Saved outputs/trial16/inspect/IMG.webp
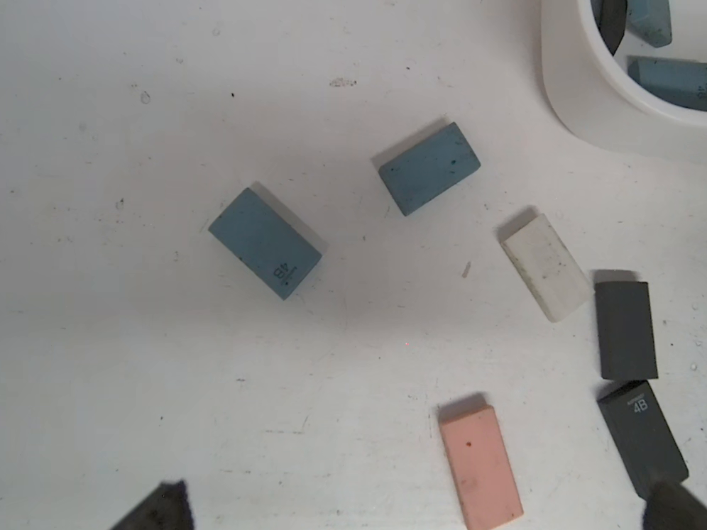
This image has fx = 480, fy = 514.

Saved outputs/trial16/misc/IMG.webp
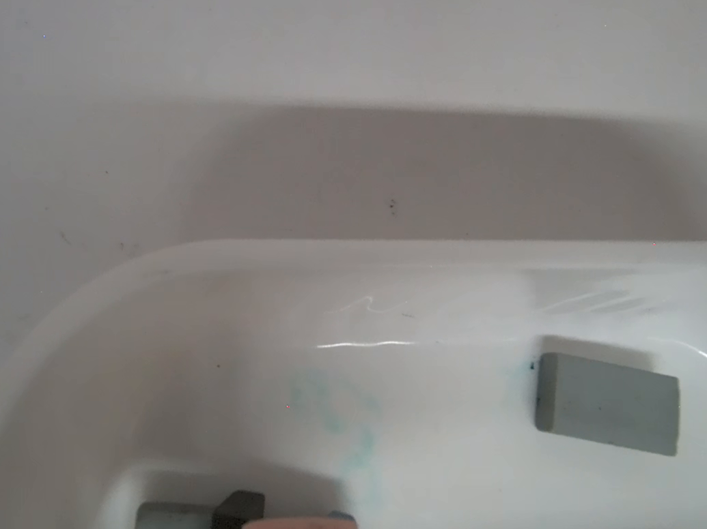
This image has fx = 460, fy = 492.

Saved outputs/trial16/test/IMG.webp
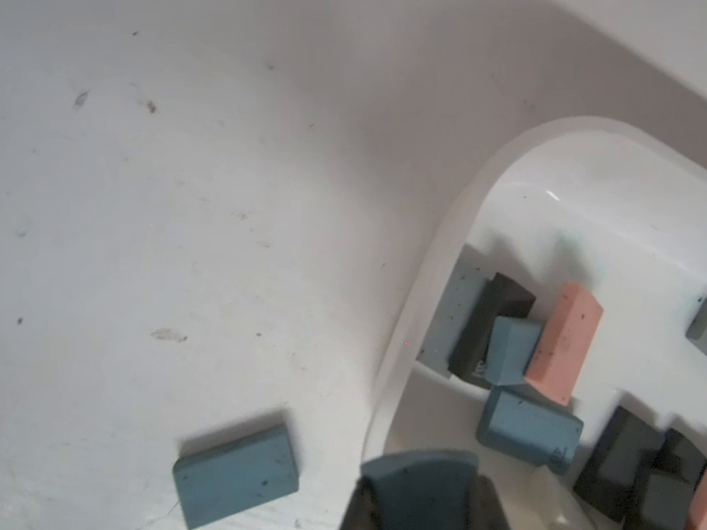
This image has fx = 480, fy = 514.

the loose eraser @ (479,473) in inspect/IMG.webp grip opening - 2.5 cm.
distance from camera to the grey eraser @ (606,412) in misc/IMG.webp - 14.8 cm.
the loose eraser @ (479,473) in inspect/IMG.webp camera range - 20.6 cm.
